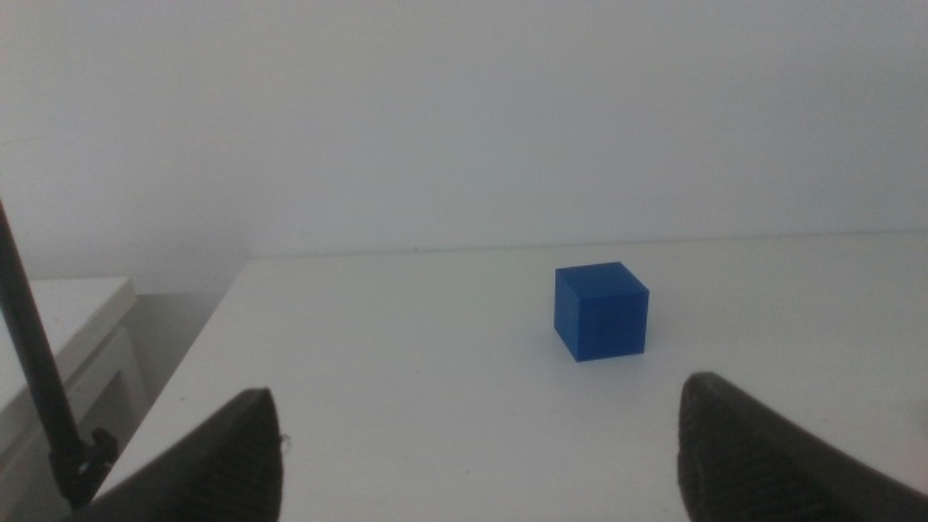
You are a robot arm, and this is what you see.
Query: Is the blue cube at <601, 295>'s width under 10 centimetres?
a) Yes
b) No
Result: a
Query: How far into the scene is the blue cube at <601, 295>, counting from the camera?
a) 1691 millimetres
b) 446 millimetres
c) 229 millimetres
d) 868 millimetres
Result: b
